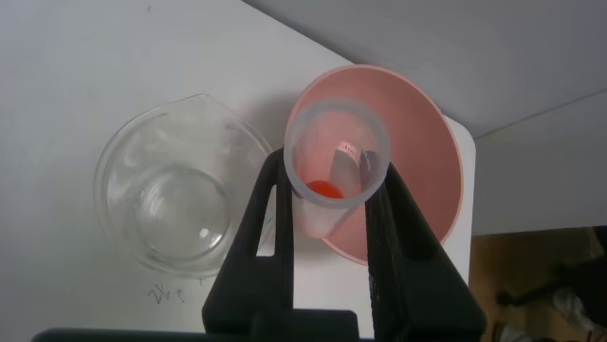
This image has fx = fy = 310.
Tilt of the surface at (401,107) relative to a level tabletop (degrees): 67 degrees
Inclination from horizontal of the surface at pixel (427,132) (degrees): 68 degrees
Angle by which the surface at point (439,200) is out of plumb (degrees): 31 degrees
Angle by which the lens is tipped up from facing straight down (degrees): 28 degrees
